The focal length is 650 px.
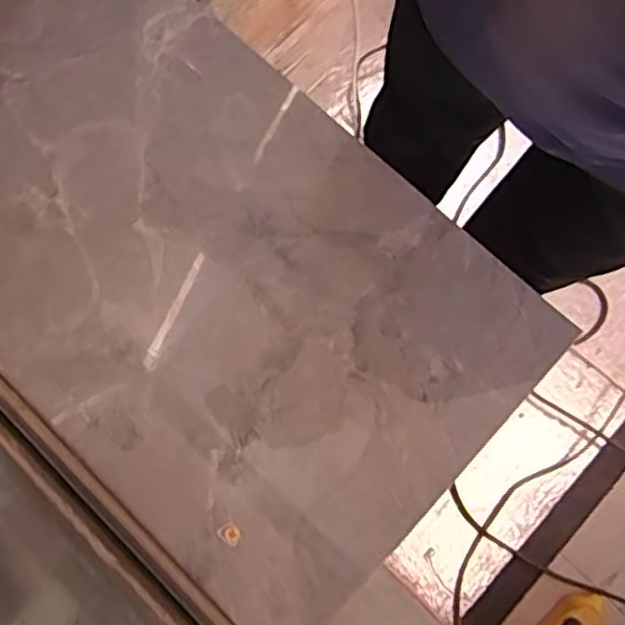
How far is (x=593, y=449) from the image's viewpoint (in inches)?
47.49

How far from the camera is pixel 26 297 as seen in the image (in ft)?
1.736

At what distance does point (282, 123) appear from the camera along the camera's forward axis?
584 millimetres

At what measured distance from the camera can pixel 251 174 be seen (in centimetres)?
57.7

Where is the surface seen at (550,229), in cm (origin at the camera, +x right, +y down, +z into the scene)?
(24.8, -8.9, 72.5)

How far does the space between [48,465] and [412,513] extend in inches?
11.25

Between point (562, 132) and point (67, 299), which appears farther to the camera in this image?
point (67, 299)

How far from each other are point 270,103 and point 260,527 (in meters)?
0.364

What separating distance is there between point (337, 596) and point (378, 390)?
0.162 meters

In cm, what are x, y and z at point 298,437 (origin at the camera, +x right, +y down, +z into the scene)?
(-1.3, 10.2, 54.5)

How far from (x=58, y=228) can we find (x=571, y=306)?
1004 millimetres

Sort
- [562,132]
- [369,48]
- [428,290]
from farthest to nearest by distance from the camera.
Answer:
[369,48], [428,290], [562,132]

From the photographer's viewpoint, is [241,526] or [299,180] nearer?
[241,526]

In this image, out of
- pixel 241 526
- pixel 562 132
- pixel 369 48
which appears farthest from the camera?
pixel 369 48

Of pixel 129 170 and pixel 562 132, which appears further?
pixel 129 170

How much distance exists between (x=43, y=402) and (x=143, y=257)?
0.146 meters

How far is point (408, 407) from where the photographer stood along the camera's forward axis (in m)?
0.560

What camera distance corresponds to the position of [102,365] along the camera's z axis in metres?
0.532

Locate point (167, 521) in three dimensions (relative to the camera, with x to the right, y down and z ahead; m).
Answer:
(-0.115, 0.165, 0.516)

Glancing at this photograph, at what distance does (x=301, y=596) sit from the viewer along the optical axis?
20.60 inches

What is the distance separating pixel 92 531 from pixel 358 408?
9.08 inches

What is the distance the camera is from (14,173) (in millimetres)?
546

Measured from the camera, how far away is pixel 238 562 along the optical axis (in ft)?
1.715
